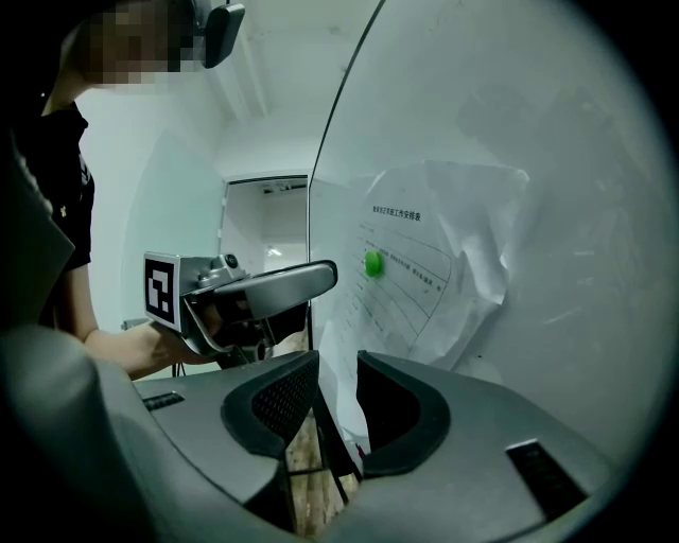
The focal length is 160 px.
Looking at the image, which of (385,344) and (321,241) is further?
(321,241)

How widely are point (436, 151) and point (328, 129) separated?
17.51 inches

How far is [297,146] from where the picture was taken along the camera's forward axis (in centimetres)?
144.7

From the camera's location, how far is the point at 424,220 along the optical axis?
97 mm

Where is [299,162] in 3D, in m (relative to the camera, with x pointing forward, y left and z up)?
(1.432, 0.407, 1.092)

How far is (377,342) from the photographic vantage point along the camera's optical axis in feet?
0.494

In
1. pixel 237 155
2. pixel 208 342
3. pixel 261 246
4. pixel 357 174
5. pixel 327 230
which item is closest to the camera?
pixel 208 342

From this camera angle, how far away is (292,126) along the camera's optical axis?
146.5cm

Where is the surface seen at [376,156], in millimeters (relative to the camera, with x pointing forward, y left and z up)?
(153, -40, 126)

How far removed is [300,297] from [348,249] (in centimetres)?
13.0

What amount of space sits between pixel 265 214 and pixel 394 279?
3.547m

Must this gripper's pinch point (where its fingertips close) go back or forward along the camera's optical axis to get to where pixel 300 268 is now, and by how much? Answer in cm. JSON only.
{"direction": "forward", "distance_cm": 2.2}

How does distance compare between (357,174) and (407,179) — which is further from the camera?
(357,174)

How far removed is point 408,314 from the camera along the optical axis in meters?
0.112

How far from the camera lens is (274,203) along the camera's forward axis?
310.5 cm

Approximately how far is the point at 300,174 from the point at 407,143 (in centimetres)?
162.3

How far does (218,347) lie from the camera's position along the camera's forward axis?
0.358 ft

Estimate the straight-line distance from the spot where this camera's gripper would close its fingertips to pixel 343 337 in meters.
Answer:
0.148

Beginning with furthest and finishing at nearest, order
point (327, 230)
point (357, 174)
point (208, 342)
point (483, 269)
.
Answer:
point (327, 230) → point (357, 174) → point (208, 342) → point (483, 269)

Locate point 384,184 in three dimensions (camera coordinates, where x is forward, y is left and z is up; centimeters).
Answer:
(14.1, -4.3, 8.3)

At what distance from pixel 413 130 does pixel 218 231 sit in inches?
65.37

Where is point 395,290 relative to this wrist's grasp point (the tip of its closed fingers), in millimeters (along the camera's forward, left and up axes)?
(23, -53, 36)

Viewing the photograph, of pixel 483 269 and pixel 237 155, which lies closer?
pixel 483 269

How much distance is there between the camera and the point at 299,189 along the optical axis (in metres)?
3.156

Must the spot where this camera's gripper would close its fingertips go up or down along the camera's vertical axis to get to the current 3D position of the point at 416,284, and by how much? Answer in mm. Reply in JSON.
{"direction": "up", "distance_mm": 42}

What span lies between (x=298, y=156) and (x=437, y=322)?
188.0 centimetres

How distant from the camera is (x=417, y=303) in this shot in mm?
104
